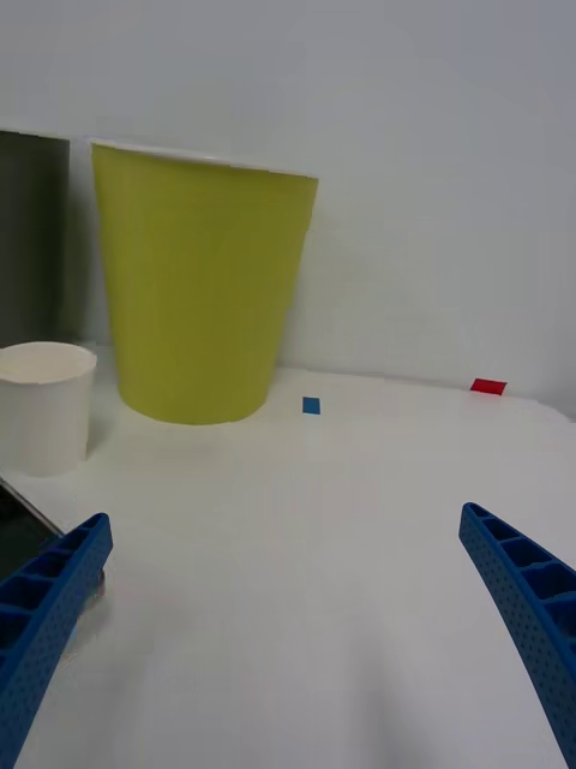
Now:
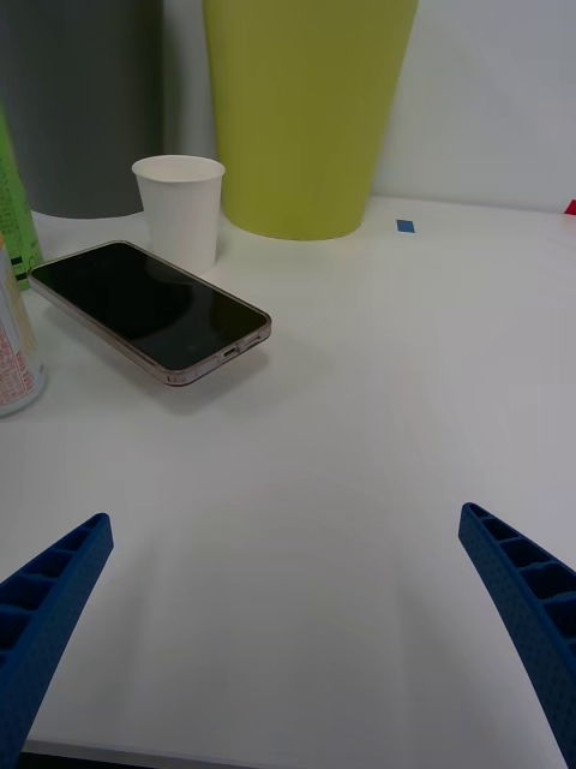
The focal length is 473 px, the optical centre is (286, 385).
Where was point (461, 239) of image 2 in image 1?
[367, 421]
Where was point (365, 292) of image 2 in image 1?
[255, 497]
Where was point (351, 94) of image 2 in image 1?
[243, 291]
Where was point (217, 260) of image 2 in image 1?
[90, 453]
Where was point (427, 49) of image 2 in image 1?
[328, 244]
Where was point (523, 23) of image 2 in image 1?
[411, 230]
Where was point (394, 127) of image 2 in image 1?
[301, 307]
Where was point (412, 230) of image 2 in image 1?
[317, 410]
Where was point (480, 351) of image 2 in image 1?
[377, 581]
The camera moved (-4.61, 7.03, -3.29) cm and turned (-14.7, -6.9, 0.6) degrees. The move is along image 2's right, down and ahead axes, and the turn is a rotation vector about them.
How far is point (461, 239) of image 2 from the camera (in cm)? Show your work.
In image 1: (367, 421)
Lens distortion: small
With the camera's turn undone = (367, 421) rotated by (14.7, 6.9, -0.6) degrees = (429, 297)
Disparity in y = 297 - 239 = 58 px
Pixels from centre = 297 - 385 = -88 px
Depth = (focal length · move down - pixels from centre · move ahead) / disparity = (473 · 7.03 - (-88) · (-3.29)) / 58 = (3325.19 - 289.52) / 58 = 3035.67 / 58 = 52.3 cm
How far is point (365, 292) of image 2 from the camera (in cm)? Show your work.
In image 1: (255, 497)
Lens distortion: small
With the camera's turn undone = (255, 497) rotated by (14.7, 6.9, -0.6) degrees = (313, 373)
Disparity in y = 373 - 292 = 81 px
Pixels from centre = 373 - 385 = -12 px
Depth = (focal length · move down - pixels from centre · move ahead) / disparity = (473 · 7.03 - (-12) · (-3.29)) / 81 = (3325.19 - 39.48) / 81 = 3285.71 / 81 = 40.6 cm
